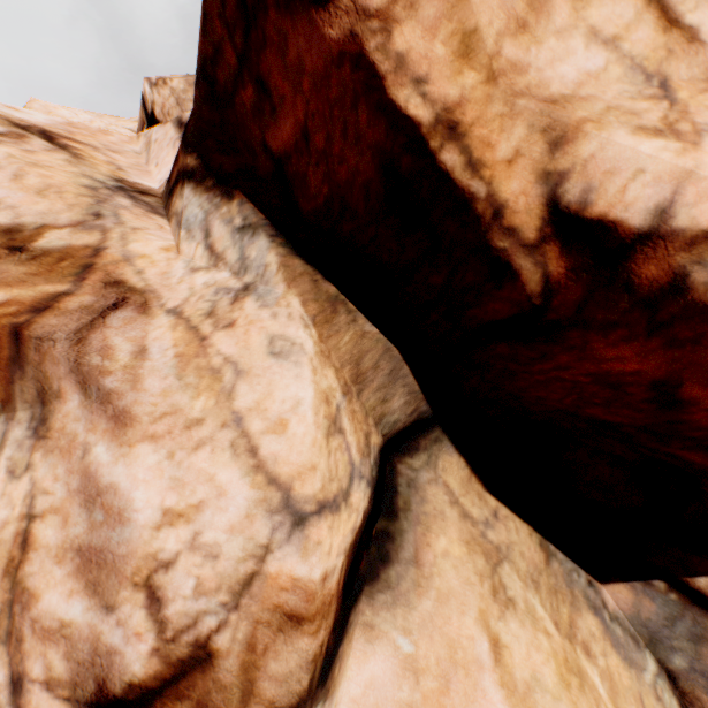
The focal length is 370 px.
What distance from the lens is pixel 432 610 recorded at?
353 cm

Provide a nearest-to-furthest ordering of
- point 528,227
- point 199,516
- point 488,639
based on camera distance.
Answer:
point 199,516, point 528,227, point 488,639

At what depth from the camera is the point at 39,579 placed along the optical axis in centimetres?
320

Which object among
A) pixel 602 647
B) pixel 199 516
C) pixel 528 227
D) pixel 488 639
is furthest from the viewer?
pixel 602 647

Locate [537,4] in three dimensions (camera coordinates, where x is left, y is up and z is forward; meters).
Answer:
(-1.51, 2.88, 3.01)

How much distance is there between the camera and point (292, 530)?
277cm

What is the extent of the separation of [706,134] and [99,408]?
5472 millimetres

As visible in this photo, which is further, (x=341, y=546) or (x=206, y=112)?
(x=206, y=112)

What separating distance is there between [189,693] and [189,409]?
2.10 metres

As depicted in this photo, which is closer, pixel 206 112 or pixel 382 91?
pixel 382 91

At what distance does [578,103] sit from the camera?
9.89 feet

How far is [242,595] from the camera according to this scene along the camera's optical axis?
2.75 meters

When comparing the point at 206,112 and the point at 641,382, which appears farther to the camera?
the point at 206,112

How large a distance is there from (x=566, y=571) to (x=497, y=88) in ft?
17.2

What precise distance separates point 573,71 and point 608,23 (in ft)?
1.83

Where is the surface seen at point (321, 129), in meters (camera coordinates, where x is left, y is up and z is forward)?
(0.30, 2.13, 3.49)

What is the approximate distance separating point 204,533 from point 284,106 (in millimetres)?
3907

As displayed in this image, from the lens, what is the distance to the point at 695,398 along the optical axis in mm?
2965

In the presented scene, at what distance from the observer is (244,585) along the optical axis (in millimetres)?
2754

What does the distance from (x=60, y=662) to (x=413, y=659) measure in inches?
116

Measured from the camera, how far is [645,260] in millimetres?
2846

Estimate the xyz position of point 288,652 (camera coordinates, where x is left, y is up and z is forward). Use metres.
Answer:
(0.45, -2.06, 2.56)

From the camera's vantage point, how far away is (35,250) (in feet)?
12.3
